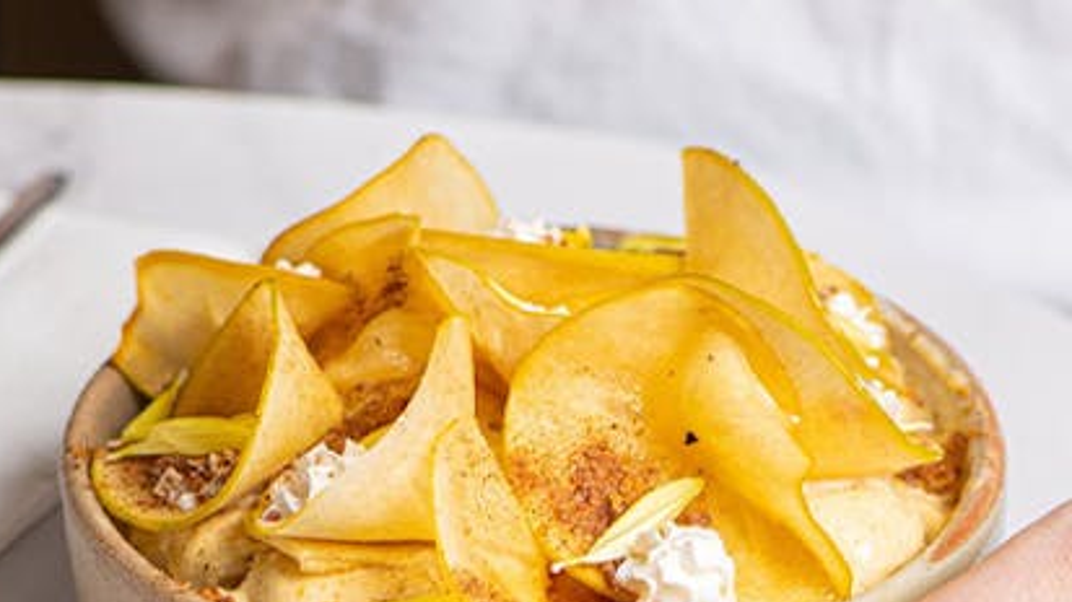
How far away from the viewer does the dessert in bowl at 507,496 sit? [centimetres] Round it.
51 centimetres
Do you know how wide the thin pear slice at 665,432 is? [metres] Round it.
0.06 metres
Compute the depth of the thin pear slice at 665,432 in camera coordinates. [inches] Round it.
21 inches
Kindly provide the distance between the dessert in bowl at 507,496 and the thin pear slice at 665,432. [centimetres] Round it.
3 centimetres
